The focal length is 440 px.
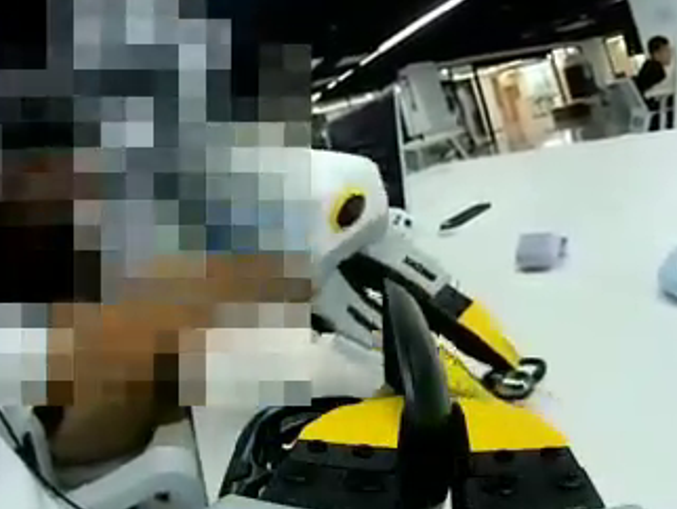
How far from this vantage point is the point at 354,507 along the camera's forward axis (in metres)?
0.07

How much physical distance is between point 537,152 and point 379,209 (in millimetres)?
1167

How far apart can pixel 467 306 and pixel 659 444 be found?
144 mm

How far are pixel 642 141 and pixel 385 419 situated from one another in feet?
3.63

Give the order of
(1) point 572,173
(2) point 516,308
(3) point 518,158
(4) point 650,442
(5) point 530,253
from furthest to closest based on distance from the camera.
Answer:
(3) point 518,158 > (1) point 572,173 > (5) point 530,253 > (2) point 516,308 > (4) point 650,442

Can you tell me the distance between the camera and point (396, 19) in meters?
4.48

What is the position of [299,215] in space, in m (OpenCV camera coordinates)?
(-0.022, -0.021, 0.247)

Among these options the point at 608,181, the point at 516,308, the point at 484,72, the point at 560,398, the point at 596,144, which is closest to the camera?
the point at 560,398

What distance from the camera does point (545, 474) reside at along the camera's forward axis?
72mm

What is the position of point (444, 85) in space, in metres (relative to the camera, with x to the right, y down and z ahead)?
(1.184, -1.945, 4.739)

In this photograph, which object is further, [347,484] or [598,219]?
[598,219]

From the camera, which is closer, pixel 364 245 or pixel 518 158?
pixel 364 245

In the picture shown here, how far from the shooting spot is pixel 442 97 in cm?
479.1

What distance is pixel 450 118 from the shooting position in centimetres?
484.1

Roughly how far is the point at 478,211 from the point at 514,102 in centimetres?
449.6

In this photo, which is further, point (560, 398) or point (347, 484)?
point (560, 398)

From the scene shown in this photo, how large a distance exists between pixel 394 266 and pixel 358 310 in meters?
0.04

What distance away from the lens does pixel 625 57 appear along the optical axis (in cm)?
398.5

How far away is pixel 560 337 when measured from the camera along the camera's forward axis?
300 millimetres

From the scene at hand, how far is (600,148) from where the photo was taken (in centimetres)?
96.7

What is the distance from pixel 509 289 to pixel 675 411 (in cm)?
24.7

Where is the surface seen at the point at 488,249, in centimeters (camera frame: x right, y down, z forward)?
(19.6, -0.5, 56.0)

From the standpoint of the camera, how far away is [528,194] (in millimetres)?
769
